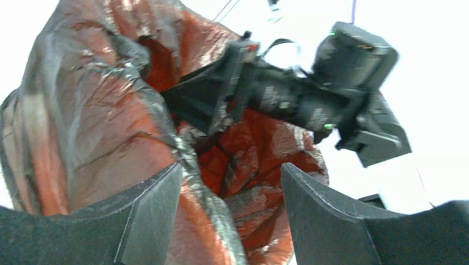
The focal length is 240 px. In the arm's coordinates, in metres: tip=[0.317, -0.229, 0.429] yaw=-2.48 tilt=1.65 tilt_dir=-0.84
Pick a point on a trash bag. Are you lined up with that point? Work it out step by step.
Trash bag: at (92, 136)
Spot straight below the gripper: (201, 185)
Error right in the picture ~ -0.074 m
Error up in the picture ~ 0.024 m
Picture right, in the arm's axes = (cos(yaw), sin(yaw)) = (cos(-2.48), sin(-2.48)) = (-0.789, -0.614)
Picture up, in the arm's axes = (-sin(yaw), cos(yaw)) = (0.614, -0.789)
Move = error right * picture right + error up * picture up = -0.074 * (-0.789, -0.614) + 0.024 * (0.614, -0.789) = (0.073, 0.026) m
Goal = tip + move = (0.317, -0.229) + (0.073, 0.026) = (0.390, -0.203) m
Distance to move = sqrt(0.073**2 + 0.026**2) = 0.077 m
Lined up (within 0.02 m)? 0.077 >= 0.02, so no
